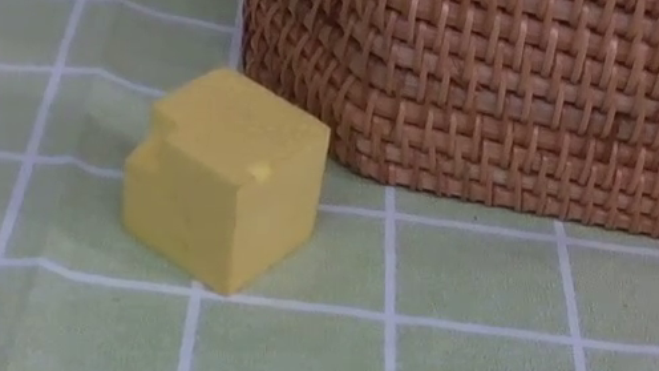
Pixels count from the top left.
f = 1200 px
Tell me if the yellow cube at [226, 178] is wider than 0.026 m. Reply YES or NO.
YES
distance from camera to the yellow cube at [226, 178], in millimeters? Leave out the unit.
279
